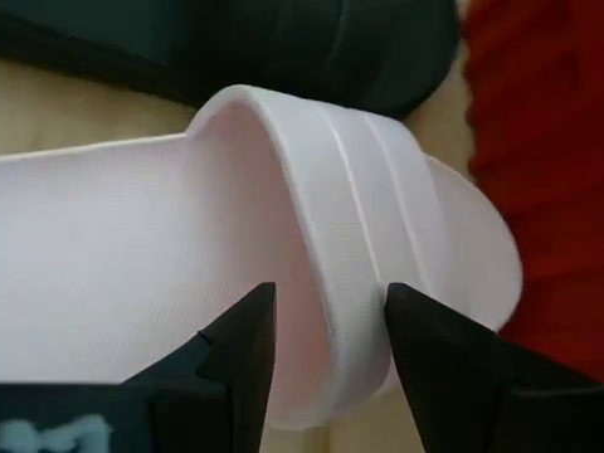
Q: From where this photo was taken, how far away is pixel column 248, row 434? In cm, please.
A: approx. 7.2 cm
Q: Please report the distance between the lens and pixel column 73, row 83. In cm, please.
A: approx. 13.9 cm
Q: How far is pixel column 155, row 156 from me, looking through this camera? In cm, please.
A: approx. 13.3 cm
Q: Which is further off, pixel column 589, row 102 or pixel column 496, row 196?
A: pixel column 496, row 196
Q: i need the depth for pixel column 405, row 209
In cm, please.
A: approx. 11.4 cm
